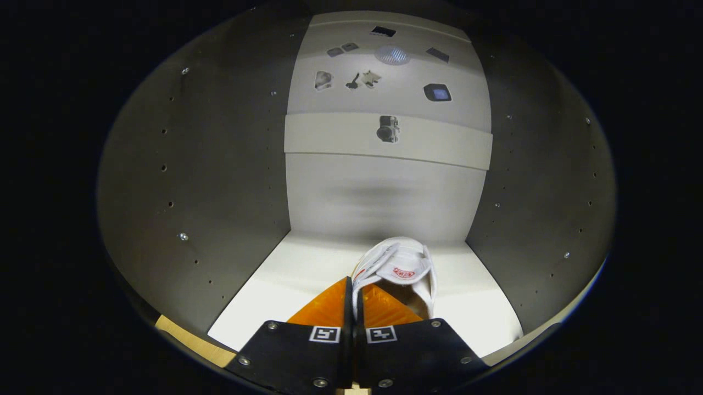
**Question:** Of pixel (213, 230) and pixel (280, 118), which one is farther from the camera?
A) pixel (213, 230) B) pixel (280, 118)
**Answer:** B) pixel (280, 118)

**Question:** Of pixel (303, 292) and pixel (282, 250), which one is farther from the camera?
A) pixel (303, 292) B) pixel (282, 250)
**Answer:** B) pixel (282, 250)

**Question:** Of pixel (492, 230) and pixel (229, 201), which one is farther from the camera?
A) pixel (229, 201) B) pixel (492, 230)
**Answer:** B) pixel (492, 230)

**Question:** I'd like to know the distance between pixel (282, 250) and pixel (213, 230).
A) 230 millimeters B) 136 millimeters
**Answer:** B) 136 millimeters

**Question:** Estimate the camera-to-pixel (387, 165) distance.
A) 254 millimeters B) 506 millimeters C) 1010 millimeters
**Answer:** A) 254 millimeters

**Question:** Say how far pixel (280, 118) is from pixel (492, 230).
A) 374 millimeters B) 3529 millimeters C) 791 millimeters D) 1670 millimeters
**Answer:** A) 374 millimeters

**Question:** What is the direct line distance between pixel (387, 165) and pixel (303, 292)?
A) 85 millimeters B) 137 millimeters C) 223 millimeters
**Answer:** C) 223 millimeters

